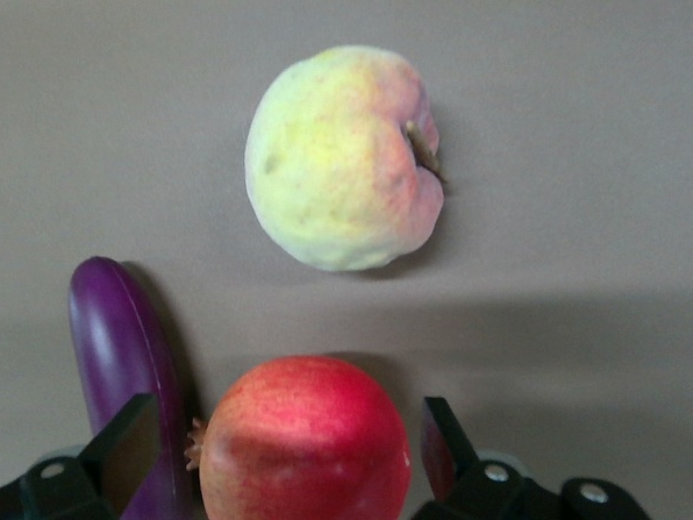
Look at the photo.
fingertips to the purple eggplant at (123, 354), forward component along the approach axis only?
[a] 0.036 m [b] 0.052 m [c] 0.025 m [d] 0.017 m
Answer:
a
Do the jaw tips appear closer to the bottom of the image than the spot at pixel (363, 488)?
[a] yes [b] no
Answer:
b
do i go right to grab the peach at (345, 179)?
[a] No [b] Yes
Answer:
b
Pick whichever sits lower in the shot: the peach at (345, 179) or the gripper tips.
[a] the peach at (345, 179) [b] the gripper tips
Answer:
b
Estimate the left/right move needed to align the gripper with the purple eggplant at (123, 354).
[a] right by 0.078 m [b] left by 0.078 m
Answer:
b
